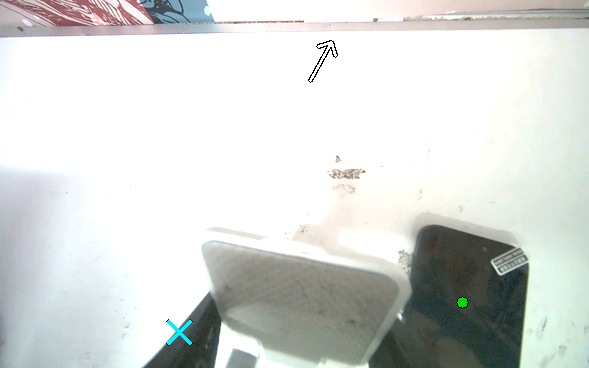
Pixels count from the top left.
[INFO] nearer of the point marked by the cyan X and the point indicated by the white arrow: The point marked by the cyan X
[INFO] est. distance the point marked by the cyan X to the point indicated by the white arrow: 247 mm
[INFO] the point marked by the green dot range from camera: 149 mm
